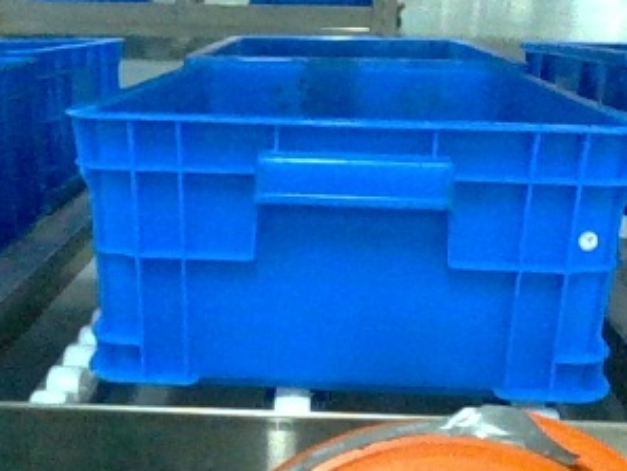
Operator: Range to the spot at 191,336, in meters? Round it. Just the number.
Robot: 0.50
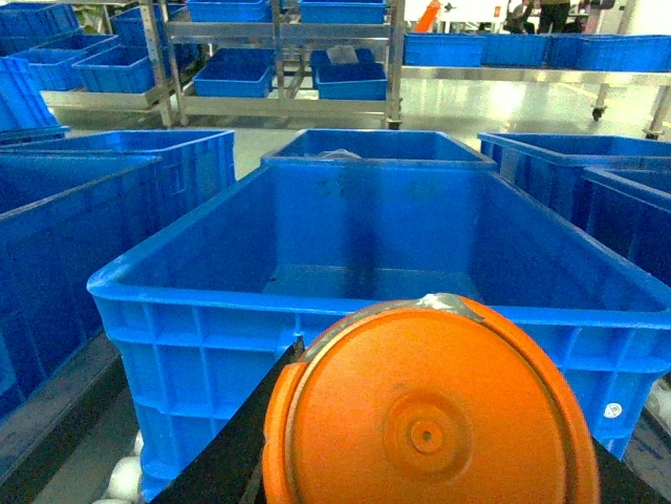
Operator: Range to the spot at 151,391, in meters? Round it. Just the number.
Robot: 0.25
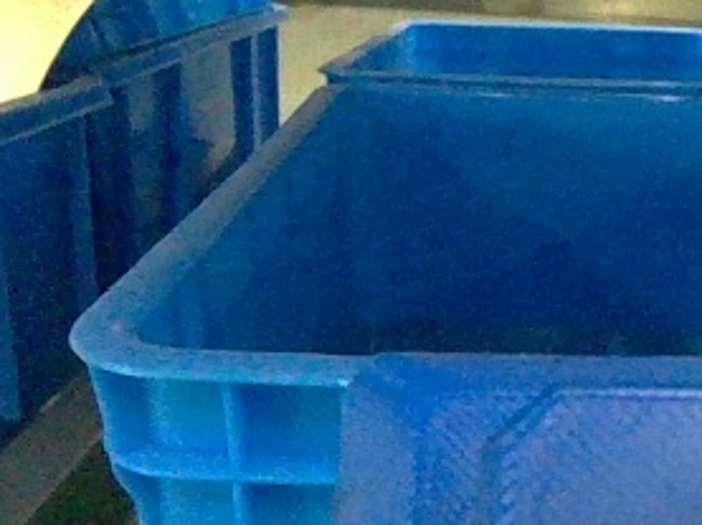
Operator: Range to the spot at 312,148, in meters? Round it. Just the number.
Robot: 0.53
